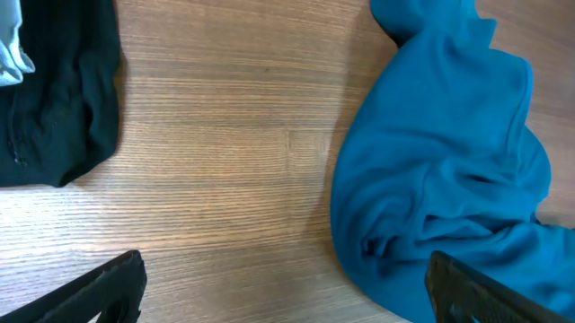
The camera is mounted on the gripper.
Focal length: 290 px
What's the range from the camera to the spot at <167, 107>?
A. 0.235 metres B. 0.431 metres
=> A.
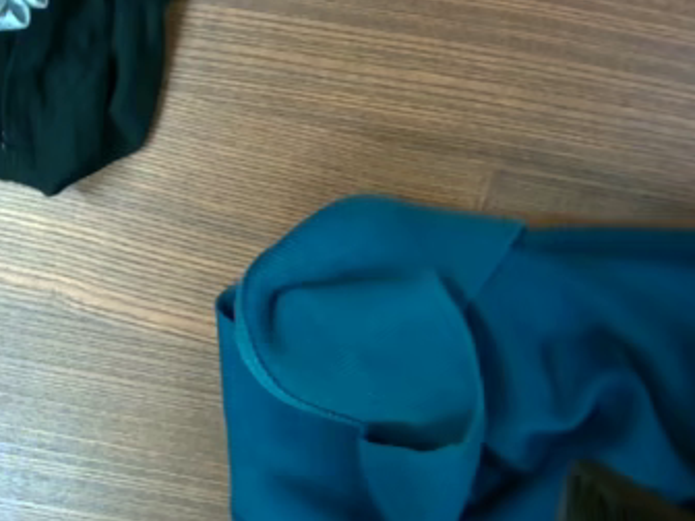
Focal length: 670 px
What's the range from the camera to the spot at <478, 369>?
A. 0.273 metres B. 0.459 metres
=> A.
